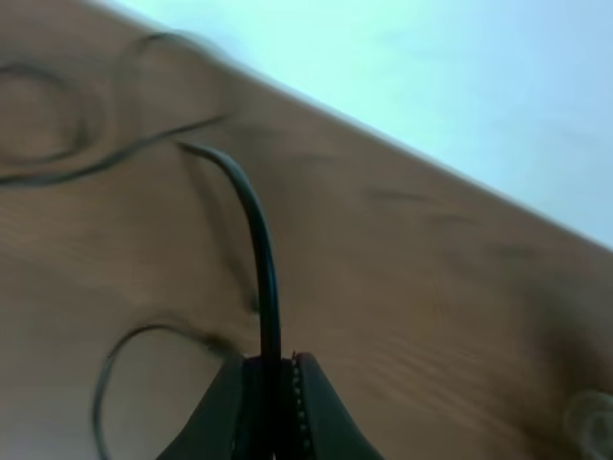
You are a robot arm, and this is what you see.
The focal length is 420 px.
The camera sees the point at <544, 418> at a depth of 545 mm.
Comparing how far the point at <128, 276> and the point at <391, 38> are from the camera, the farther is the point at <391, 38>.
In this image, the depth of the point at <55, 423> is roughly 350 mm.
